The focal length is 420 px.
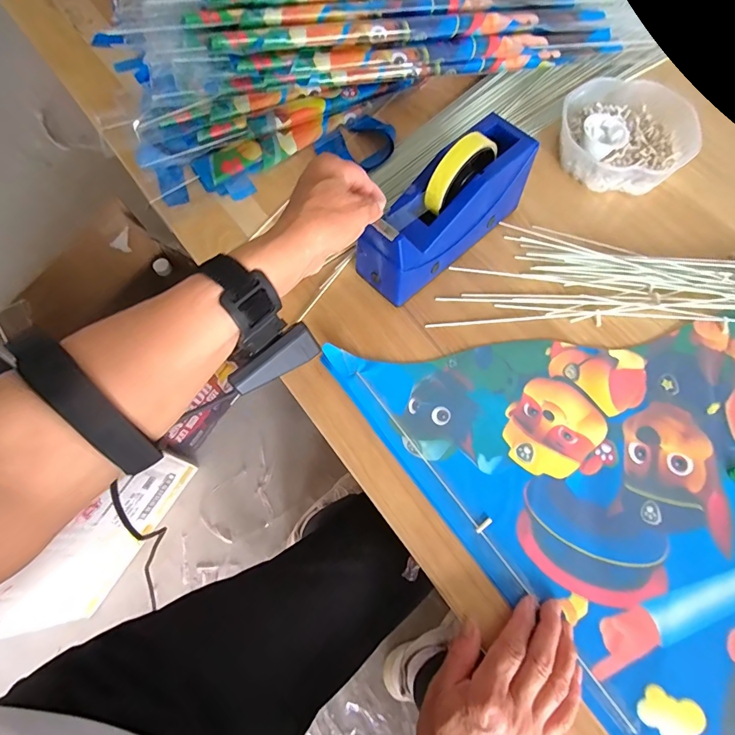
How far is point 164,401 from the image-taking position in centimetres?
25.5

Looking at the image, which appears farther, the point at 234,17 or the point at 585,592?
the point at 234,17

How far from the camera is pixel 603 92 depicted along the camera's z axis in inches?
21.30

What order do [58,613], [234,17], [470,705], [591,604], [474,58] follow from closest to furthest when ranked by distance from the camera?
[470,705] < [591,604] < [234,17] < [474,58] < [58,613]

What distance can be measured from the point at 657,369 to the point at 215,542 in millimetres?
806

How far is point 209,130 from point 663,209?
570 millimetres

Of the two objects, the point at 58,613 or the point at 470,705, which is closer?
the point at 470,705

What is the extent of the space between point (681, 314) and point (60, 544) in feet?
2.825

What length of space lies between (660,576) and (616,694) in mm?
99

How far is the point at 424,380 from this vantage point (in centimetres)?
43.0

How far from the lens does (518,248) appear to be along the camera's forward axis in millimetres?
490

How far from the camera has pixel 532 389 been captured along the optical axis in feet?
1.397

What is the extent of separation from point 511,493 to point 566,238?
29.5 cm

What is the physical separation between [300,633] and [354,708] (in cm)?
53.5

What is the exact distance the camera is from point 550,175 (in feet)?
1.793

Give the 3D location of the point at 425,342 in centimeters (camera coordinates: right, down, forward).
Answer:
(6.1, -2.7, 44.6)

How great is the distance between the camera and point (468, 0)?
1.740 feet

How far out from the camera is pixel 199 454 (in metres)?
0.909

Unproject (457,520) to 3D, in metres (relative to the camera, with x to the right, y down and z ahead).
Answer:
(0.081, 0.138, 0.382)

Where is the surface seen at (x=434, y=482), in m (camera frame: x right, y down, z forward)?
(0.063, 0.107, 0.394)

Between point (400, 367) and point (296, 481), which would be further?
point (296, 481)

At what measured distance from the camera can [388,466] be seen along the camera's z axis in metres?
0.411

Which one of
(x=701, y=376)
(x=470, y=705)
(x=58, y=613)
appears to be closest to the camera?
(x=470, y=705)
